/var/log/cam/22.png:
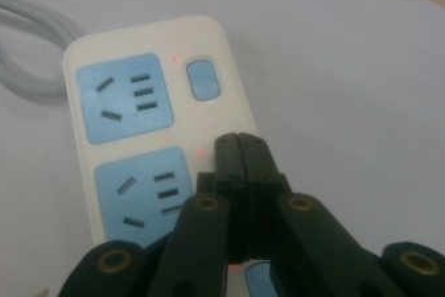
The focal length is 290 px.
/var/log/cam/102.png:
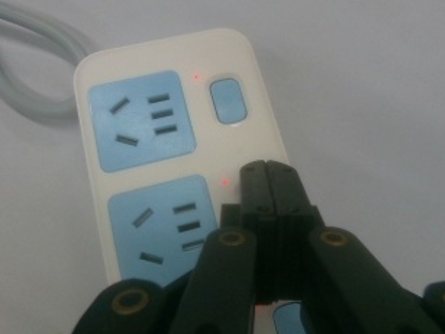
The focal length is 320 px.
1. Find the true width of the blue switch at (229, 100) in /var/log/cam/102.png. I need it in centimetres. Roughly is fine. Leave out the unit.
1
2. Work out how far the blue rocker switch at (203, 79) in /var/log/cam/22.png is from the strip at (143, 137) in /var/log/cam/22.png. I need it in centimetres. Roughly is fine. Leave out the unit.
3
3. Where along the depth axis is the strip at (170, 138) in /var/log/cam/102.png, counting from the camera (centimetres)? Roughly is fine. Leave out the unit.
11
